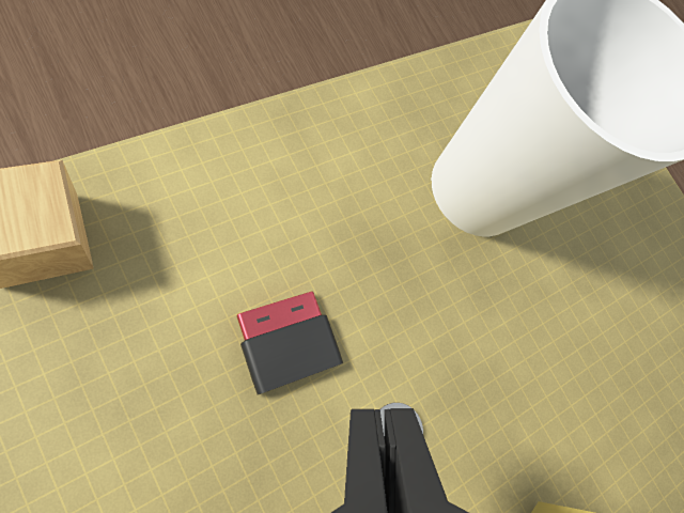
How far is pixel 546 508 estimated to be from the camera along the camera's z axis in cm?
21.9

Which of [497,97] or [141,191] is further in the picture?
[141,191]

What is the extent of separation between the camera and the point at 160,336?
0.20 m

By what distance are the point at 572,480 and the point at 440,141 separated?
17.1 cm

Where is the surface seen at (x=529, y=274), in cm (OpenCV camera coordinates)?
(9.3, 0.9, 26.3)

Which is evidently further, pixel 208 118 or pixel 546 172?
pixel 208 118

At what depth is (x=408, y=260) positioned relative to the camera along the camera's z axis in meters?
0.25

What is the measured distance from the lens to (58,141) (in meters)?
1.09

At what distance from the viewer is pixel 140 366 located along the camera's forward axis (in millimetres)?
200

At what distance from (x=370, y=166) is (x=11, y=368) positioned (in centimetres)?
17.0

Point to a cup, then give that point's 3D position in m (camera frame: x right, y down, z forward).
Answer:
[547,135], at (0.069, -0.040, 0.176)

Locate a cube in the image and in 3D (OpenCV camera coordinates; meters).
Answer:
(40, 224), at (-0.100, -0.010, 0.174)

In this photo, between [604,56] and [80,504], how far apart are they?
0.26 meters

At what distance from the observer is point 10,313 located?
193 mm

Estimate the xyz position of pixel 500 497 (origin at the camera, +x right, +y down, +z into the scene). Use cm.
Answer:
(6.7, 10.2, 22.4)

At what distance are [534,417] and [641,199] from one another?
147 millimetres

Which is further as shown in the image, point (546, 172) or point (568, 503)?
point (568, 503)

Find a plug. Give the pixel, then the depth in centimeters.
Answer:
[286, 342], 21.1 centimeters

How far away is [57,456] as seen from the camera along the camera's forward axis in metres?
0.18

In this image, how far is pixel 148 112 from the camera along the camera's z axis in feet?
3.82
